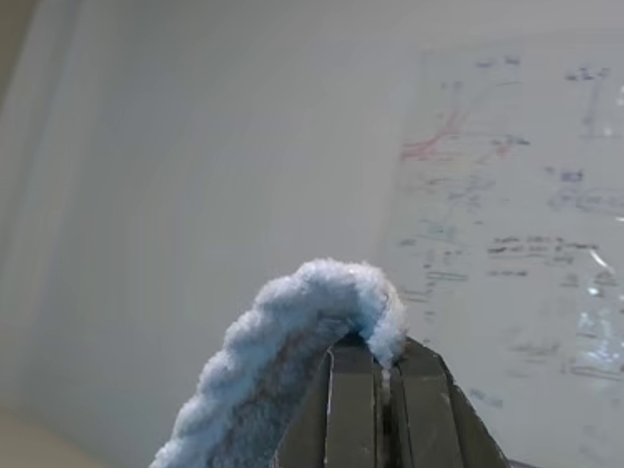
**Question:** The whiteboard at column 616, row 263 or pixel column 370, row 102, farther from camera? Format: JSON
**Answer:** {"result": "pixel column 370, row 102"}

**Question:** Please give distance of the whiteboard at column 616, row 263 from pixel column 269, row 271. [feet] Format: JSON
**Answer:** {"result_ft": 3}

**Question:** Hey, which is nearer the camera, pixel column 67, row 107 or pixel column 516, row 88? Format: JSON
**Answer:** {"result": "pixel column 516, row 88"}

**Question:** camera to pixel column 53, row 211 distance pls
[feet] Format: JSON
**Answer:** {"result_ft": 8}

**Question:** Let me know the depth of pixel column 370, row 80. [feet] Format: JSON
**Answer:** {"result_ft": 6}

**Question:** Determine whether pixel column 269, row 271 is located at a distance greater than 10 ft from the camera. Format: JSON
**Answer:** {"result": false}

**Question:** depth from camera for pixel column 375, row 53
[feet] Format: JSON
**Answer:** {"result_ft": 6}

